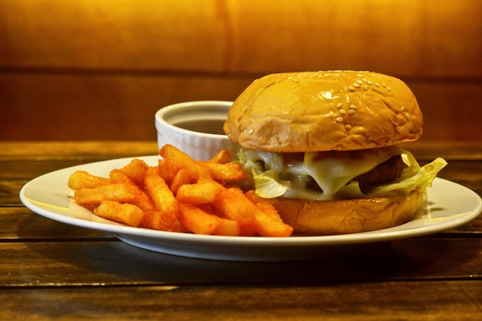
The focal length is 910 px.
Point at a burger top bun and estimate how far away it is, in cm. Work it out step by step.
Location: (324, 112)
Edges: (229, 115), (418, 109)
Apparent size = √((418 - 229)² + (115 - 109)²) = 189 px
Actual size ≈ 10.4 cm
Depth = focal length × actual size / apparent size = 910 × 10.4 / 189 = 50.1 cm
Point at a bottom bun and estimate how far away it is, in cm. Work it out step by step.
Location: (348, 213)
Edges: (282, 218), (419, 208)
Apparent size = √((419 - 282)² + (218 - 208)²) = 137 px
Actual size ≈ 7.5 cm
Depth = focal length × actual size / apparent size = 910 × 7.5 / 137 = 49.8 cm
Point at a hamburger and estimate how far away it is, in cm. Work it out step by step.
Location: (333, 149)
Edges: (229, 111), (430, 185)
Apparent size = √((430 - 229)² + (185 - 111)²) = 214 px
Actual size ≈ 11.7 cm
Depth = focal length × actual size / apparent size = 910 × 11.7 / 214 = 49.8 cm
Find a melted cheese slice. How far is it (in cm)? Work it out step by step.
Location: (320, 171)
Edges: (259, 174), (400, 152)
Apparent size = √((400 - 259)² + (174 - 152)²) = 143 px
Actual size ≈ 7.9 cm
Depth = focal length × actual size / apparent size = 910 × 7.9 / 143 = 50.3 cm
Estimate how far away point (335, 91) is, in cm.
49.8
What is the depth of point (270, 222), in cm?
45.8
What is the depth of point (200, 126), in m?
0.662
